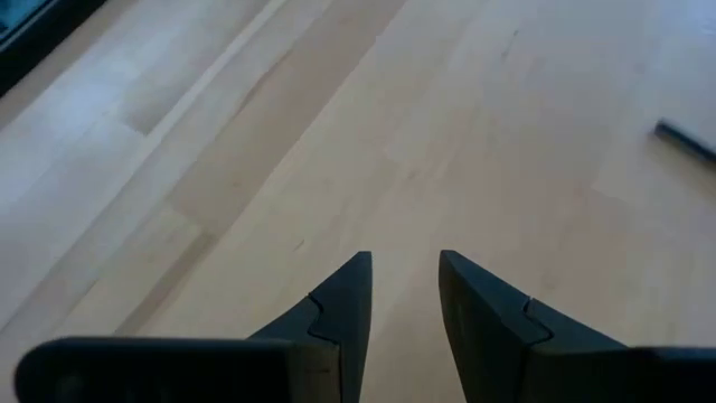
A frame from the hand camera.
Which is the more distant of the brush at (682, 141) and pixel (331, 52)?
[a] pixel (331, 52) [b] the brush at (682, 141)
[a]
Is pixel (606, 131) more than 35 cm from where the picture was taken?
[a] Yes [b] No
[b]
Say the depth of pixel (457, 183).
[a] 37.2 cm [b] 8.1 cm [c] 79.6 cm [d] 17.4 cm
[d]
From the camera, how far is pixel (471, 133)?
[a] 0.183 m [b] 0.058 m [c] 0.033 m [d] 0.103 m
[a]
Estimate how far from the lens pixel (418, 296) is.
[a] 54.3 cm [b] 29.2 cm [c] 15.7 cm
[c]
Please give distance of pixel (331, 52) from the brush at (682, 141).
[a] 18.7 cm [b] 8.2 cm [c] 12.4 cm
[a]
